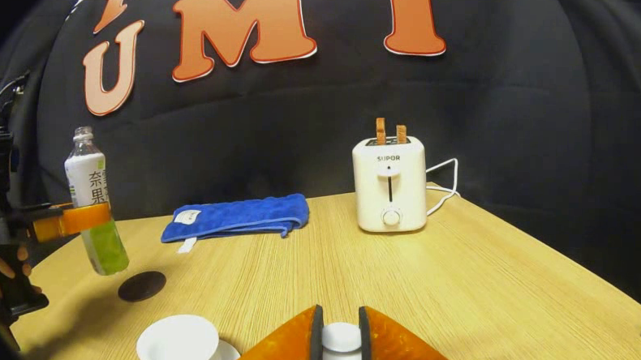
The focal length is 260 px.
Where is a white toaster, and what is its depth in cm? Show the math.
Location: (387, 163)
Edges: (355, 187), (425, 182)
Size in the image = sqrt((425 - 355)^2 + (187 - 182)^2) = 70 px
Real size: about 12.0 cm
Distance from the camera = focal length * real size / size in the image = 260 * 12.0 / 70 = 44.6 cm
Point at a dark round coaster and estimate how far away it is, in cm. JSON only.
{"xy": [142, 287], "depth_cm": 30.2}
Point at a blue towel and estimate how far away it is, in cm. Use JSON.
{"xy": [275, 214], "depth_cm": 53.0}
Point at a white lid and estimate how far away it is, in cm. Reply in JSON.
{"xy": [340, 333], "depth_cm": 11.8}
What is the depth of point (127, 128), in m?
0.557
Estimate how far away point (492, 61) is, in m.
0.536
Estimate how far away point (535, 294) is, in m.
0.208
